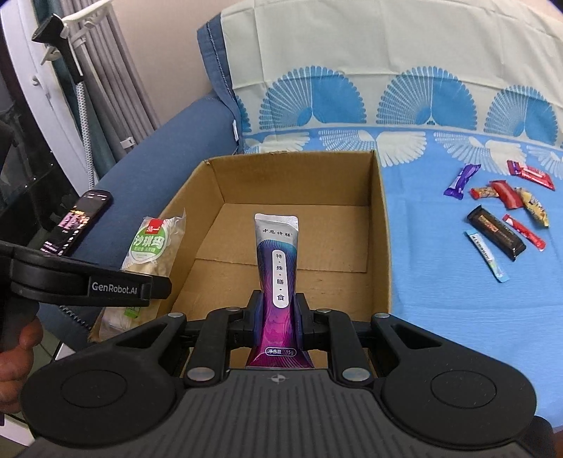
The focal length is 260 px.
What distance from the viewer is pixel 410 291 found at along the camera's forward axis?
0.323 m

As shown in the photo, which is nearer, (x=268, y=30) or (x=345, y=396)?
(x=345, y=396)

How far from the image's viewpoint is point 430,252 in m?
0.355

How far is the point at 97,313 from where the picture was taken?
0.274m

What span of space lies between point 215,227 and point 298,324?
37.3 cm

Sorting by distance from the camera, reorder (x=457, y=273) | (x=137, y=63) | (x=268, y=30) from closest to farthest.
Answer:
(x=457, y=273)
(x=268, y=30)
(x=137, y=63)

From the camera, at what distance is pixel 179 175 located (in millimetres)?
452

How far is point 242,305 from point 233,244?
112 millimetres

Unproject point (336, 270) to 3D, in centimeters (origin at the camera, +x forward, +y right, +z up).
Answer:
(34.4, 7.6, -4.6)

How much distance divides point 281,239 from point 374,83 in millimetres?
566

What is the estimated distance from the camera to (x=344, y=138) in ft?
2.010

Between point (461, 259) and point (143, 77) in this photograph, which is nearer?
point (461, 259)

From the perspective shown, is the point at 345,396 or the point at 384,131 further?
the point at 384,131

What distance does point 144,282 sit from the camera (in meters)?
0.147

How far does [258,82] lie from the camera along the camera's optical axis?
1.929 feet

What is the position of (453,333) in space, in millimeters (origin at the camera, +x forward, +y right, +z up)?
(262, 218, -123)

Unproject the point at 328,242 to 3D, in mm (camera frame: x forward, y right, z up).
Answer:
(381, 71, -10)

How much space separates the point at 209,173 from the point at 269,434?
1.441 ft

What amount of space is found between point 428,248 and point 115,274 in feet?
1.310

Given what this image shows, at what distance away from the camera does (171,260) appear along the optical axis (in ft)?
0.715

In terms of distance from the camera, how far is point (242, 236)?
425 millimetres

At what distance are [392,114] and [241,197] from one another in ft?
1.392

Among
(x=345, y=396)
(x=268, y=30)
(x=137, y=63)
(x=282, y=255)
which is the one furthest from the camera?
(x=137, y=63)
